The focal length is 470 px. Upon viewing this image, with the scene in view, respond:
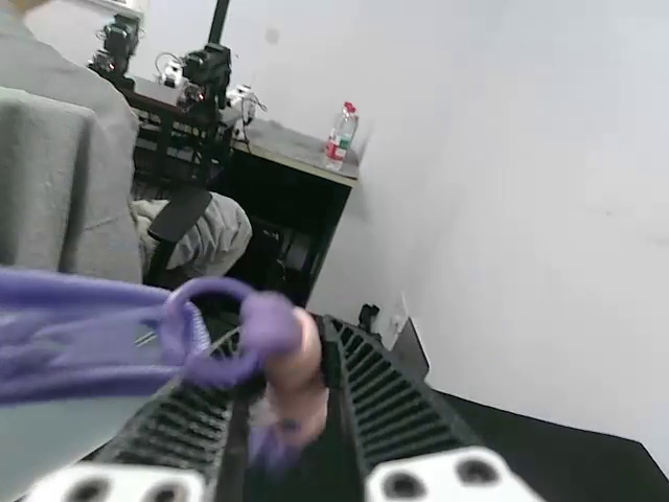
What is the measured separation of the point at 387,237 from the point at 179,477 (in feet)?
5.231

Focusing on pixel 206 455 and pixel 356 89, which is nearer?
pixel 206 455

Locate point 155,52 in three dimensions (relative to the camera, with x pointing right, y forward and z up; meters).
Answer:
(-0.580, 1.596, 0.643)

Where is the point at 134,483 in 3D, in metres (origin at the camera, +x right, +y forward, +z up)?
(-0.029, 0.072, -0.036)

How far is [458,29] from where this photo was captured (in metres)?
1.384

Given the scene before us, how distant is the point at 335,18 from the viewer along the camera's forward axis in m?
1.469

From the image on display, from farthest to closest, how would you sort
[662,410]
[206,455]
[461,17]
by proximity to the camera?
[461,17] > [662,410] > [206,455]

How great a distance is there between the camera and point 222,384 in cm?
9.7

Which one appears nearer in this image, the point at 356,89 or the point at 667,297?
the point at 667,297

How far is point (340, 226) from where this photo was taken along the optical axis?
1678mm

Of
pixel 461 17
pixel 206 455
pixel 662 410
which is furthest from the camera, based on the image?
pixel 461 17

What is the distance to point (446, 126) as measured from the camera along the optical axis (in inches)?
58.29

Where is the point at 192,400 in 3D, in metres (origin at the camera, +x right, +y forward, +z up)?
(-0.026, 0.092, -0.030)

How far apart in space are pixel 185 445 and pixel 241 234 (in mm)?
1080

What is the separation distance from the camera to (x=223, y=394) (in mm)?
96

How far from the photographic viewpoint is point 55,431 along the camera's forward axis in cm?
31.9

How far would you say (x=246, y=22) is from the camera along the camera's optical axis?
1.530 meters

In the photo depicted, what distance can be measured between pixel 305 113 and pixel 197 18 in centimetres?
45.9

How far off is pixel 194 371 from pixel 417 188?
1.513m

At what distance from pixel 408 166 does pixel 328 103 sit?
336 millimetres

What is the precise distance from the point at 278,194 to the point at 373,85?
47.6 centimetres

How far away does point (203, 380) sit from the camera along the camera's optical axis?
9.6cm

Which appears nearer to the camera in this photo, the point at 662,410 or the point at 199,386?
the point at 199,386
